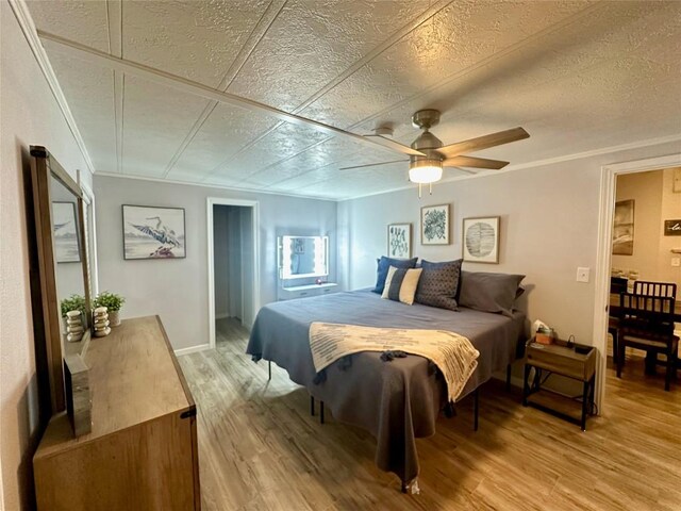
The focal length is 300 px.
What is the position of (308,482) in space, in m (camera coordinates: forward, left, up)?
(1.88, 0.20, -1.42)

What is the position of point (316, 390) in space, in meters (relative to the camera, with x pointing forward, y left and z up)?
(2.22, 0.18, -1.00)

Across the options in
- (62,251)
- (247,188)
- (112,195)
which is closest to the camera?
(62,251)

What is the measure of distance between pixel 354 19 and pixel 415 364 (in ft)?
5.46

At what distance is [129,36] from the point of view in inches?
44.6

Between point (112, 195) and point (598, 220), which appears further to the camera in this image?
point (112, 195)

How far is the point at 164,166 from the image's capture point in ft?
10.2

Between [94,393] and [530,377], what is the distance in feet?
11.5

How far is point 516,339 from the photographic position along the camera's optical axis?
2850mm

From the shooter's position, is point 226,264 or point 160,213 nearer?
point 160,213

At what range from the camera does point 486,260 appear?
3320 mm

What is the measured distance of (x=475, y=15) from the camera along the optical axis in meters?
1.02

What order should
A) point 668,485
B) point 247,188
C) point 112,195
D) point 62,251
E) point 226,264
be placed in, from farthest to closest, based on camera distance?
point 226,264 → point 247,188 → point 112,195 → point 668,485 → point 62,251

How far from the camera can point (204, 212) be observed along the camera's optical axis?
13.2 ft

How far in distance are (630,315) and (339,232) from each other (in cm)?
397

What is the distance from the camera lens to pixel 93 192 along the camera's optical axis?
3.22 m

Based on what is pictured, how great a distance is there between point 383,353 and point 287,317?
3.72 ft

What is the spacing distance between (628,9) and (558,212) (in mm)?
2150

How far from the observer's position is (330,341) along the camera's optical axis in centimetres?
213

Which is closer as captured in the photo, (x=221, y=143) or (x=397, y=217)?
(x=221, y=143)

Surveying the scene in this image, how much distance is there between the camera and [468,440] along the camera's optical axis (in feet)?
7.47

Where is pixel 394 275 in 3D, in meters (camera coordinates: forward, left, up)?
(3.54, -0.63, -0.23)

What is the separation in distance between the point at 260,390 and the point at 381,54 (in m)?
2.99
